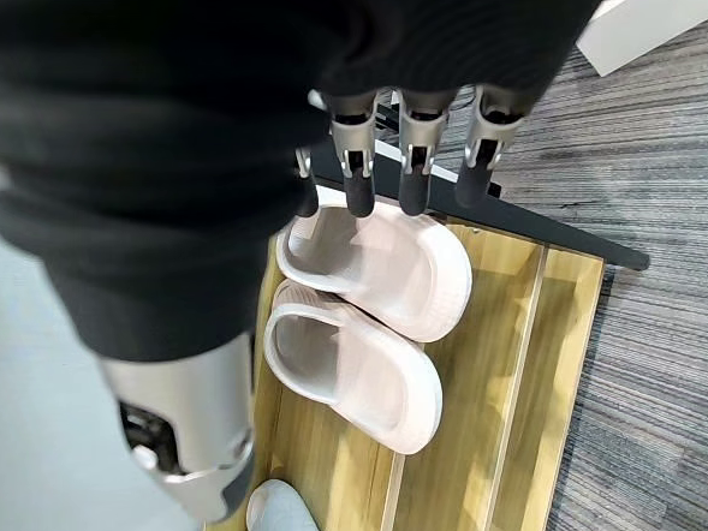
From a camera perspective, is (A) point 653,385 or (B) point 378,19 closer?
(B) point 378,19

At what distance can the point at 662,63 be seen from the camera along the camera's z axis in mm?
560

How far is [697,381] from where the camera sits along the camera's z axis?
0.50 m

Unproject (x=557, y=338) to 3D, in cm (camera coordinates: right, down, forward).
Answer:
(29.8, 10.7, 55.6)

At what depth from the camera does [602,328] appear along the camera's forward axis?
23.09 inches

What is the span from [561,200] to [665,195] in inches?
5.38

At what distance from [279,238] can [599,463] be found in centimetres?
59.4

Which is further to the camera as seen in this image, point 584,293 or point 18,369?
point 584,293

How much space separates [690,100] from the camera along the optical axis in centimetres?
53.1

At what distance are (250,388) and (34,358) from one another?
36.0 centimetres

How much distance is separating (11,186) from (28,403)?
389 mm

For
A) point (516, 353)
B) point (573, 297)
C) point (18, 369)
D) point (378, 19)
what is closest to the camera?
point (378, 19)

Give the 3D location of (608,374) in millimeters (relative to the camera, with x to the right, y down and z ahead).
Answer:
(386, 166, 574)

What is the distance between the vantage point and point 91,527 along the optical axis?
0.36 metres

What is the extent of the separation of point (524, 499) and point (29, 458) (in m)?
0.62

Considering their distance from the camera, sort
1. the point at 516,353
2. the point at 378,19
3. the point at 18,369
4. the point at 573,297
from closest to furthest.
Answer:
the point at 378,19 < the point at 18,369 < the point at 516,353 < the point at 573,297

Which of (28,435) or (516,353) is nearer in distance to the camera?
(28,435)

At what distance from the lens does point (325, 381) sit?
0.34m

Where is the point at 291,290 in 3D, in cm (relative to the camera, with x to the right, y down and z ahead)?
(-5.8, 2.3, 35.1)

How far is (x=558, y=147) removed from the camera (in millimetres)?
663

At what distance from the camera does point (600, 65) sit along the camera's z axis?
58.8 cm

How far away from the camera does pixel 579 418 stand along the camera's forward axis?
596 mm

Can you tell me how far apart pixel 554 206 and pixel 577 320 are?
21.0cm
